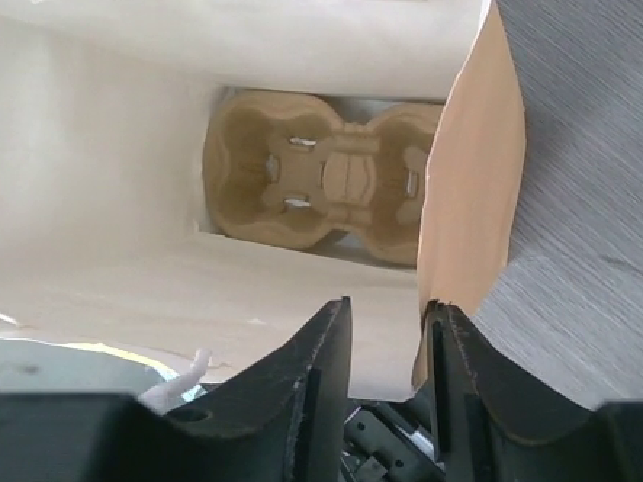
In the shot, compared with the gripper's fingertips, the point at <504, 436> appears lower.
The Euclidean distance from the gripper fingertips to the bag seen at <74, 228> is 217 millimeters.
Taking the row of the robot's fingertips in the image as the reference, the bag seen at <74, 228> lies above it.
